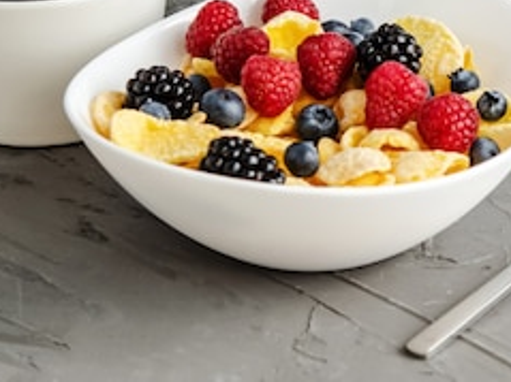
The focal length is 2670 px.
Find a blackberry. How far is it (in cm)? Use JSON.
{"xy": [240, 161], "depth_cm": 79.2}
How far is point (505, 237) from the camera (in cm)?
85.4
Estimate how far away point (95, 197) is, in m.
0.864
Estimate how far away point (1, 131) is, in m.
0.879
